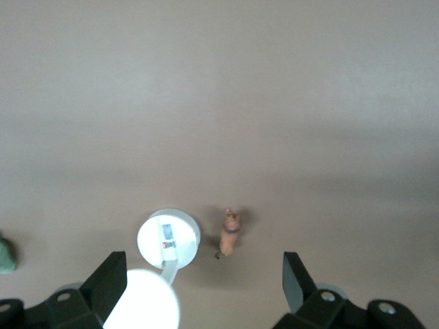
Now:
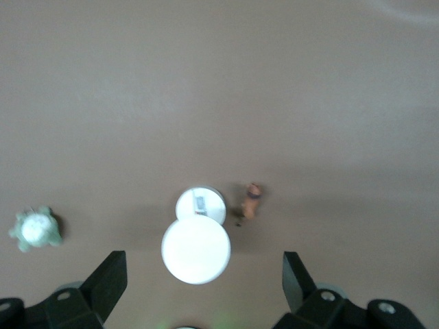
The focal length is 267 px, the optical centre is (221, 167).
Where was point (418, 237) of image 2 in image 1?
out of view
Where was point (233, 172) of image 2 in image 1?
[209, 193]
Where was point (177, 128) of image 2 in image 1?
[136, 138]
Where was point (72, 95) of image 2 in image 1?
[7, 98]
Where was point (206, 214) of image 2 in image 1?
[174, 245]
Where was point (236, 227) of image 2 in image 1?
[215, 260]
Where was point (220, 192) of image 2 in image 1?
[194, 218]
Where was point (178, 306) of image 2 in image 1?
out of view
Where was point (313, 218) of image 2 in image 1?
[315, 252]
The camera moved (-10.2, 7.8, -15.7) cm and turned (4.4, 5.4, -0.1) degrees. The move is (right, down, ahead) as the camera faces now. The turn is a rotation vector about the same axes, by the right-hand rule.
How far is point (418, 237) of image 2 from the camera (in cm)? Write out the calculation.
Same point in image 1: out of view, so can't triangulate
Depth by eye ≈ 69.5 cm
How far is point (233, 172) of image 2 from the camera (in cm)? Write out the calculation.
Same point in image 1: (209, 193)
Lens distortion: small
Corrected for the turn = (209, 193) rotated by (-4.4, -5.4, 0.1) degrees = (183, 214)
Shift in x = 183 − 233 = -50 px
Pixels from centre = 183 − 221 = -38 px
Depth = (focal length × move right − pixels from centre × move ahead) / shift = (267 × (-10.2) − (-38) × (-15.7)) / (-50) = (-2723.4 − 596.6) / (-50) = -3320 / (-50) = 66.4 cm
